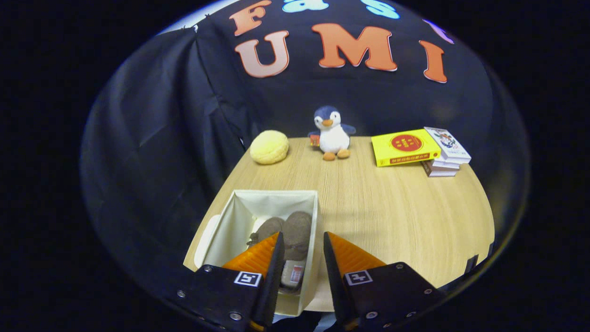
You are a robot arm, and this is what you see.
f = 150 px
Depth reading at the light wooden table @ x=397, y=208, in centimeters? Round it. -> 36 centimetres
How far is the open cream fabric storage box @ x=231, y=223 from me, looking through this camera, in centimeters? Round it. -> 29 centimetres
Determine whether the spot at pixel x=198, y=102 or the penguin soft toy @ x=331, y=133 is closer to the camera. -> the penguin soft toy @ x=331, y=133
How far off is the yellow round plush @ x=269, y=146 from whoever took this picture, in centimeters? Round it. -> 58 centimetres
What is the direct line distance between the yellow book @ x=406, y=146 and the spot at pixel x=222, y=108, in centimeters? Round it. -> 103 centimetres
